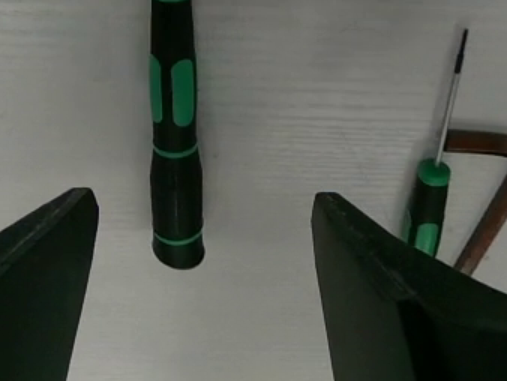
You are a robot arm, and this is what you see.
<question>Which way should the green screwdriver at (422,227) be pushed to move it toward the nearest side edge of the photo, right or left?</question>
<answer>right</answer>
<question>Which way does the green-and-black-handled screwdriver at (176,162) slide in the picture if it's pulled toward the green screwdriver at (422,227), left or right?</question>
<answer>right</answer>
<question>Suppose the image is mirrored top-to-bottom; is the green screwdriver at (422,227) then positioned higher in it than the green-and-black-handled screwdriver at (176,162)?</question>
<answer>yes</answer>
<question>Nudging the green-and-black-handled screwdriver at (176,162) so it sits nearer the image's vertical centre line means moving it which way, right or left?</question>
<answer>right</answer>
